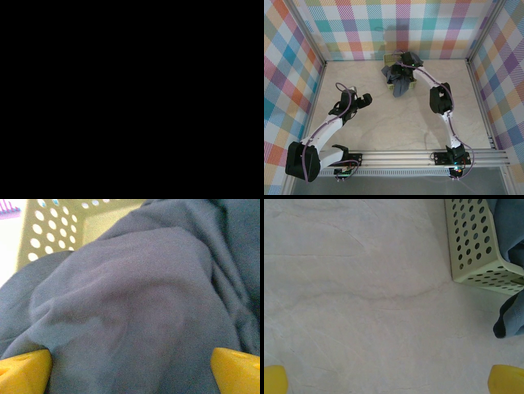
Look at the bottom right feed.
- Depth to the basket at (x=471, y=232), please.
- 27.6 centimetres
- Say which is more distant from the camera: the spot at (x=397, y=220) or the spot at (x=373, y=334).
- the spot at (x=397, y=220)
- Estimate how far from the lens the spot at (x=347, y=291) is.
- 22.3 centimetres
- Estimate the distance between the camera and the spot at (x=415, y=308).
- 25.8 centimetres
